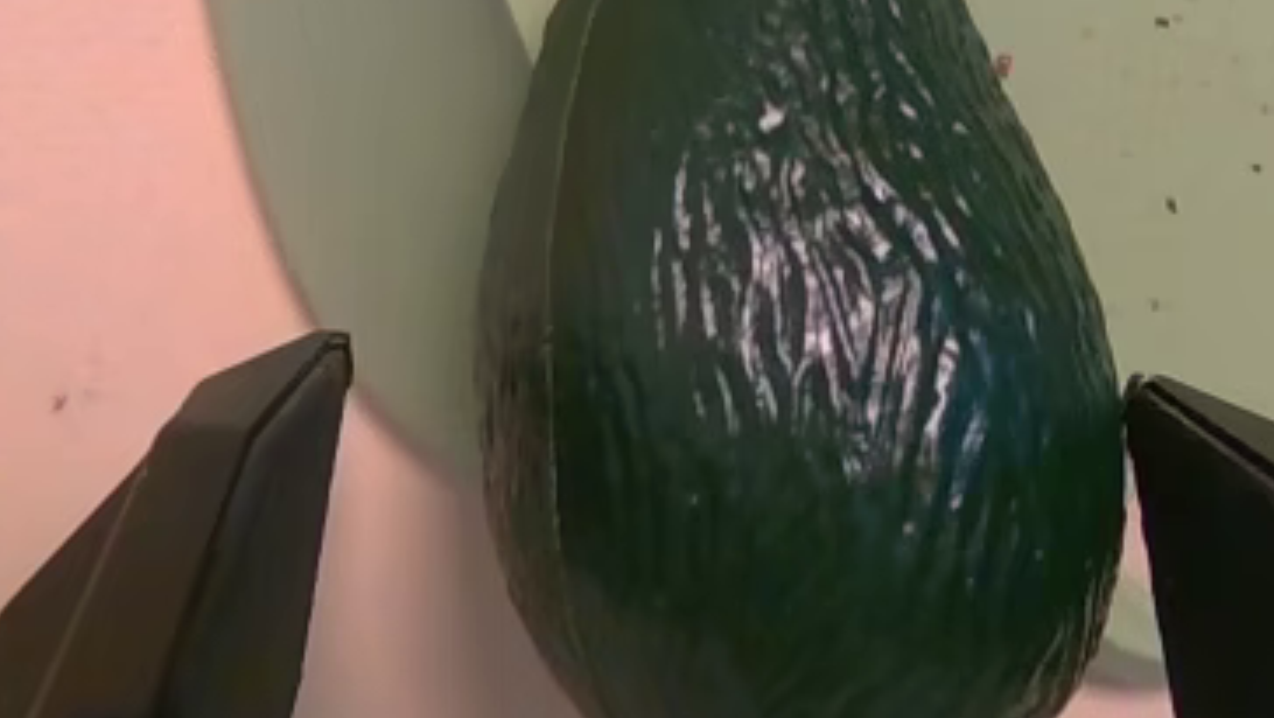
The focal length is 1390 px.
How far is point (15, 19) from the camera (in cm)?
15.0
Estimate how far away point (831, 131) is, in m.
0.106
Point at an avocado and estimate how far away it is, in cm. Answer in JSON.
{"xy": [799, 387], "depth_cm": 10.4}
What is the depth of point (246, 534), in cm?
9.6
